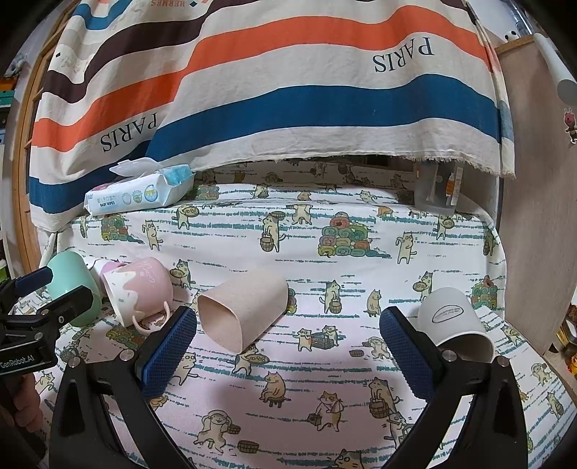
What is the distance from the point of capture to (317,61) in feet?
0.80

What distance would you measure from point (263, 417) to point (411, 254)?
293 millimetres

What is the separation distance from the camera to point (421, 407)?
0.452ft

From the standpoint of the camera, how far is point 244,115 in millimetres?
307

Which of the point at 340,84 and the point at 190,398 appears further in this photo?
the point at 340,84

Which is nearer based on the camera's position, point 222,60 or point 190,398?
point 190,398

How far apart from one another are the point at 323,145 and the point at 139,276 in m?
0.32

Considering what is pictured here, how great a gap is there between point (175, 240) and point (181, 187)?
0.09m

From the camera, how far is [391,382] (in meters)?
0.18

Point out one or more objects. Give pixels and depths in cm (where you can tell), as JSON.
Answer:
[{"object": "beige cup", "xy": [241, 310], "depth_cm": 21.8}, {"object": "clear container", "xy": [436, 191]}, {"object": "white mug", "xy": [454, 324], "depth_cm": 15.4}]

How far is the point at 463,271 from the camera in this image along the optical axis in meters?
0.30

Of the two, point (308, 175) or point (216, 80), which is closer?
point (216, 80)

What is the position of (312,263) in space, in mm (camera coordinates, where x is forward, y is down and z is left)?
(311, 29, -34)

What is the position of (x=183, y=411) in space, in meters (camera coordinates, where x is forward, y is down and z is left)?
(0.143, 0.154, 0.096)

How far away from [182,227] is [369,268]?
284 millimetres

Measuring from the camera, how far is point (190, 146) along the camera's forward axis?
34.2cm

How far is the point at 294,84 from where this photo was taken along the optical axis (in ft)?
0.86

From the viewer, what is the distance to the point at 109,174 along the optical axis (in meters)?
0.32
